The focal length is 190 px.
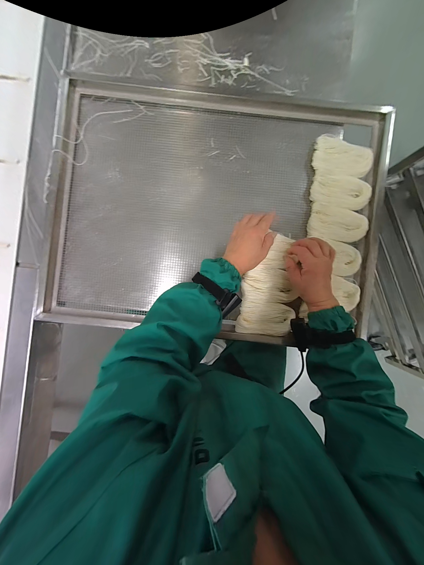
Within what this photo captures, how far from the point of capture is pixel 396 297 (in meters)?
0.858

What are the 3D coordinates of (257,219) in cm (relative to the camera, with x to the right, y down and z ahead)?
(9.6, -13.2, 39.5)

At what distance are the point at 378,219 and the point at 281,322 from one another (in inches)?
28.35

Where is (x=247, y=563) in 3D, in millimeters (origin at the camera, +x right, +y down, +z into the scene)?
(24, 192, 128)

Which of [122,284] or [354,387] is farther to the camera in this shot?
[122,284]

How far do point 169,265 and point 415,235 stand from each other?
0.882 m

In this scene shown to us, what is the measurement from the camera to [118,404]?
19.7cm

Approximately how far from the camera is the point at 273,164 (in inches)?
18.73

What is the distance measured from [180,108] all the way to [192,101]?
0.035 metres

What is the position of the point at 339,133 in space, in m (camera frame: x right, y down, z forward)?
(0.324, -0.378, 0.478)

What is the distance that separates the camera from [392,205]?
0.724 m

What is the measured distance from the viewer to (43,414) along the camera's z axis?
1.682 ft

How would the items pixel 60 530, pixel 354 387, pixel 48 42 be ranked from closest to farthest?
pixel 60 530 → pixel 354 387 → pixel 48 42

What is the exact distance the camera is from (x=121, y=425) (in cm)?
19.1

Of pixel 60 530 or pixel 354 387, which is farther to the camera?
pixel 354 387

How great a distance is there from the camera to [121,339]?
0.281m

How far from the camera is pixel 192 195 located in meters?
0.472

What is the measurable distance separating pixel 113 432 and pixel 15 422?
0.508 metres

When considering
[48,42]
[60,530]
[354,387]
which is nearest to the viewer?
[60,530]

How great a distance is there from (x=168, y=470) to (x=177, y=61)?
78.3cm

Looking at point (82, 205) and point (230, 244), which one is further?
point (82, 205)

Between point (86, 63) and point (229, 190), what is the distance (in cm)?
47.9

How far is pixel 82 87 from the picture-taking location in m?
0.467
